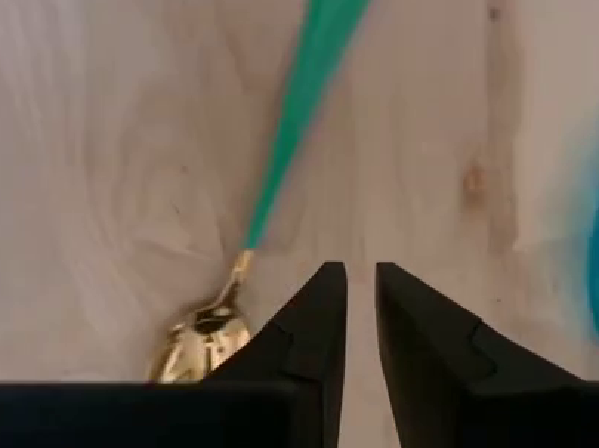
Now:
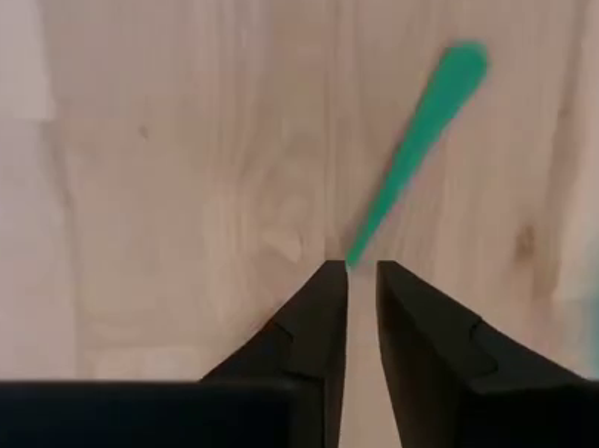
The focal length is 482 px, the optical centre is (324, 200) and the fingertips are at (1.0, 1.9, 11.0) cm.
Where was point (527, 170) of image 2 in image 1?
[459, 96]
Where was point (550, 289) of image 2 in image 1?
[512, 237]
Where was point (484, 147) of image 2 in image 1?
[399, 71]
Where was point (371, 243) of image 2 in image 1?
[274, 213]
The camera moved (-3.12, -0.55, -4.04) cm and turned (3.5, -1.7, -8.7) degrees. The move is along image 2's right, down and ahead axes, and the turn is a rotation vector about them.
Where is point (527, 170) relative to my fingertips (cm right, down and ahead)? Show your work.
Match in image 1: (459, 96)
Lens distortion: small
Corrected for the turn = (459, 96) rotated by (-3.5, 1.7, 8.7) degrees = (485, 148)
Disparity in x = 485 - 527 = -42 px
Pixels from centre = 485 - 324 = 161 px
Depth = (focal length * move right - pixels from centre * move ahead) / disparity = (482 * (-3.12) - 161 * (-4.04)) / (-42) = (-1503.84 - (-650.44)) / (-42) = -853.4 / (-42) = 20.3 cm
Right of the camera = (x - centre x) * depth / focal length = (527 - 324) * 20.3 / 482 = 8.5 cm
Down from the camera = (y - centre y) * depth / focal length = (170 - 200) * 20.3 / 482 = -1.3 cm
Offset = (right, down, depth) - fingertips = (8.5, -1.3, 20.3) - (1.0, 1.9, 11.0) = (7.5, -3.2, 9.3) cm
Would the fingertips close on that exact spot? no
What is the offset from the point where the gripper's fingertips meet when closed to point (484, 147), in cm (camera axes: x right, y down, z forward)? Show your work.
Match in image 1: (399, 71)
Lens distortion: small
Corrected for the turn = (399, 71) rotated by (-3.5, 1.7, 8.7) degrees = (429, 115)
Disparity in x = 429 - 484 = -55 px
Pixels from centre = 429 - 324 = 105 px
Depth = (focal length * move right - pixels from centre * move ahead) / disparity = (482 * (-3.12) - 105 * (-4.04)) / (-55) = (-1503.84 - (-424.2)) / (-55) = -1079.64 / (-55) = 19.6 cm
Right of the camera = (x - centre x) * depth / focal length = (484 - 324) * 19.6 / 482 = 6.5 cm
Down from the camera = (y - centre y) * depth / focal length = (147 - 200) * 19.6 / 482 = -2.2 cm
Offset = (right, down, depth) - fingertips = (6.5, -2.2, 19.6) - (1.0, 1.9, 11.0) = (5.5, -4.1, 8.6) cm
Would the fingertips close on that exact spot? no
